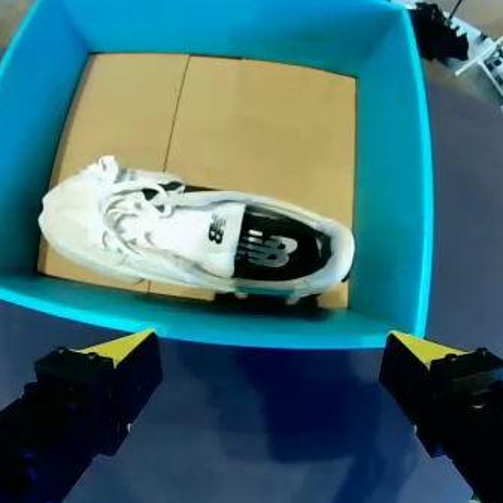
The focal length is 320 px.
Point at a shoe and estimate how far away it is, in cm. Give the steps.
Position in the image: (130, 224)
Opposite edges: (184, 284), (208, 190)
Size in the image = sqrt((208 - 184)^2 + (284 - 190)^2) = 97 px
Physical size ≈ 6.9 cm
Distance = focal length * physical size / size in the image = 320 * 6.9 / 97 = 22.8 cm
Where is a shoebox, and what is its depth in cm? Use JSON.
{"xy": [244, 27], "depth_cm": 29.1}
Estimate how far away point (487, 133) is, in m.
0.394
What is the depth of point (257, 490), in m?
0.281
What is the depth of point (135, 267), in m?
0.227
